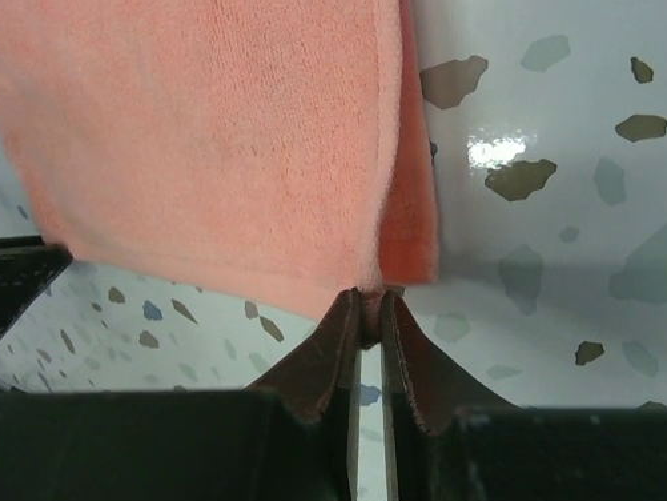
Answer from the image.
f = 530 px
Query: What is the distance between the camera and the spot at 167,348?
Result: roughly 0.296 m
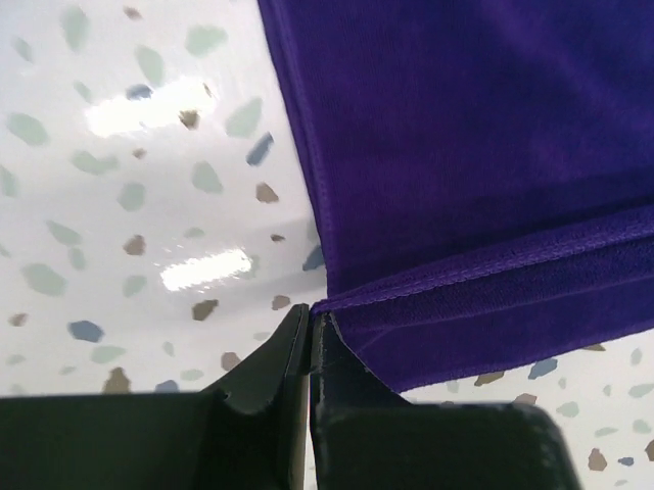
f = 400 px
Query: What is the distance between the camera and the spot at 216,363?
Result: roughly 0.210 m
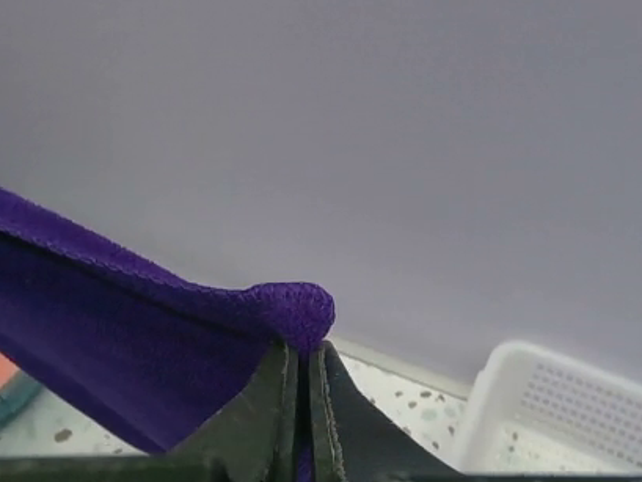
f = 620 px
Query: What is the distance between the camera and the spot at 237,90?
Result: roughly 0.629 m
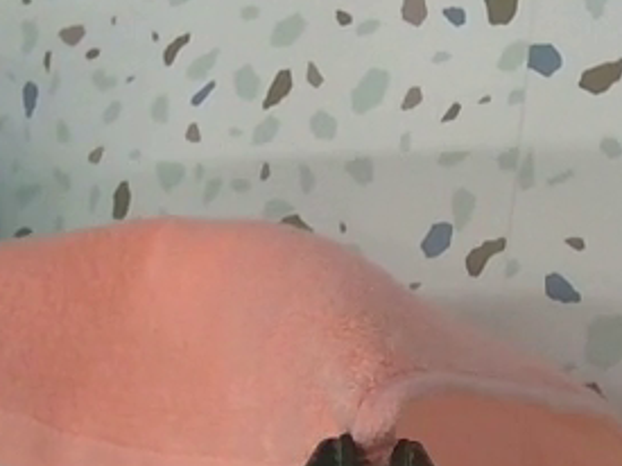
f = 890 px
Query: What is the distance between the camera and the spot at 598,354?
Result: roughly 0.315 m
